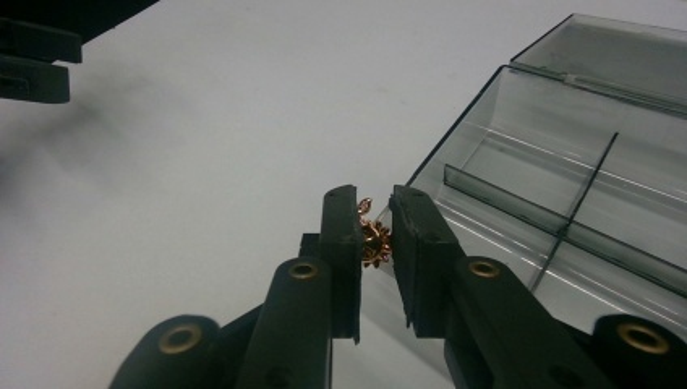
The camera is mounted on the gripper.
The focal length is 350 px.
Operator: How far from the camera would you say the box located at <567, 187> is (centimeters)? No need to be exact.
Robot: Somewhere near 18 cm.
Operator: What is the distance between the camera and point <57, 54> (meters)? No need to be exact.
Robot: 0.29 m or so.
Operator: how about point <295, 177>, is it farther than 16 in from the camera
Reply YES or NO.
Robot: NO
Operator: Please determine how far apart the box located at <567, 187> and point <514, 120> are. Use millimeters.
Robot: Looks like 51 mm.
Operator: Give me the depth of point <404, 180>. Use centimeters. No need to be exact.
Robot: 21 cm from the camera.
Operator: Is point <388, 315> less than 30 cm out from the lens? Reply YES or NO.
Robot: YES
